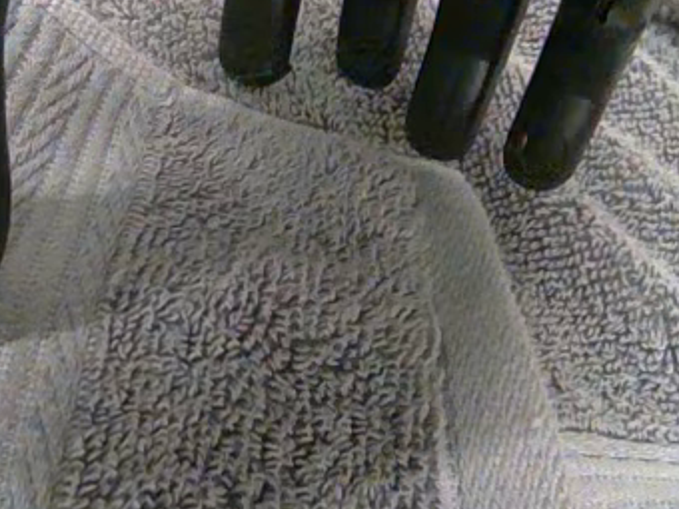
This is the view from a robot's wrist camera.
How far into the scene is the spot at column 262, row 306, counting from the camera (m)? Close to 0.13 m.
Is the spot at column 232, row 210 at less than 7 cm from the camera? no
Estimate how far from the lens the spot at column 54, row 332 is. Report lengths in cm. It's 12 cm away.
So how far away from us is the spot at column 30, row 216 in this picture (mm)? The spot at column 30, row 216 sits about 128 mm away.
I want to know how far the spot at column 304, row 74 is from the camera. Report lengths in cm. Maybe 17 cm.
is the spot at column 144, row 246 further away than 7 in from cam no
